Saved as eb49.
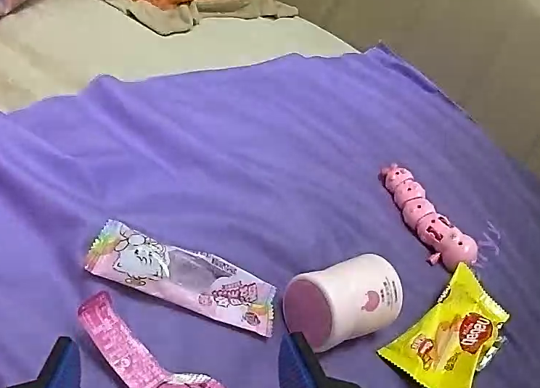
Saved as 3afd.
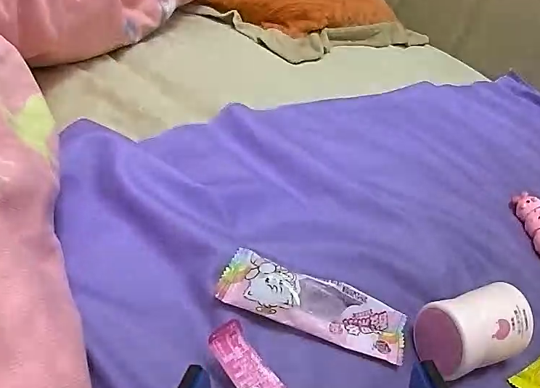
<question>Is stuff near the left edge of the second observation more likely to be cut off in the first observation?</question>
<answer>yes</answer>
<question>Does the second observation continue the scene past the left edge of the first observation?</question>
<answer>yes</answer>
